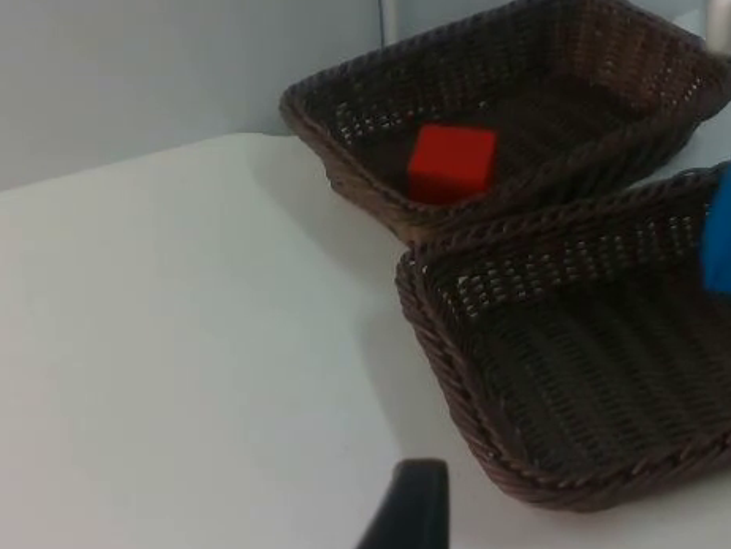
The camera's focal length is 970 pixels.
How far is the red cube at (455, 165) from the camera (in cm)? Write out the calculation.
True size: about 5.1 cm
Edges: (410, 163), (492, 168)
Apparent size = sqrt((492 - 410)^2 + (168 - 163)^2) = 82 px
Depth = focal length * true size / apparent size = 970 * 5.1 / 82 = 60.3 cm
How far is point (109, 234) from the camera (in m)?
0.670
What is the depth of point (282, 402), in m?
0.549
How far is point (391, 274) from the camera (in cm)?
63.0
